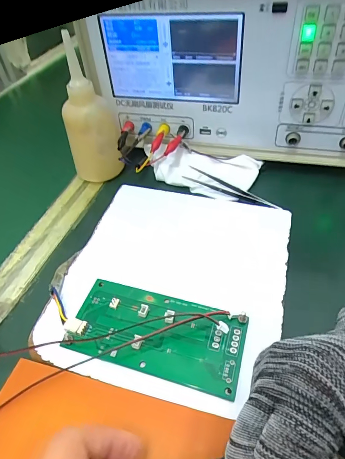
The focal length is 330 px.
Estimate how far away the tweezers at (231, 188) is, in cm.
37.9
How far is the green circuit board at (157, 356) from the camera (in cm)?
25.5
